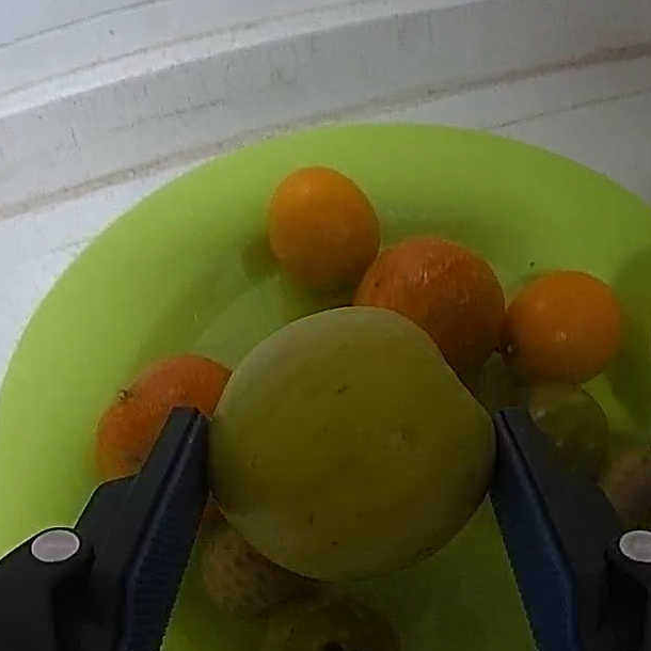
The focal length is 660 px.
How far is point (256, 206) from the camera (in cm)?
21.2
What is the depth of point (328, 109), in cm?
26.3
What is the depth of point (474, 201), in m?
0.214
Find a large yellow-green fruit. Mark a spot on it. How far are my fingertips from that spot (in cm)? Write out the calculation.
Where the fingertips would meet: at (346, 424), depth ≈ 13.1 cm
Large yellow-green fruit: at (352, 451), depth ≈ 9.4 cm
Ahead = object depth - fingertip depth = 9.4 - 13.1 = -3.7 cm
Right of the fingertips ≈ 0.1 cm
Down from the fingertips ≈ -0.5 cm
Straight-line distance = √(ahead² + right² + down²) = √((-3.7)² + 0.1² + (-0.5)²) = 3.7 cm
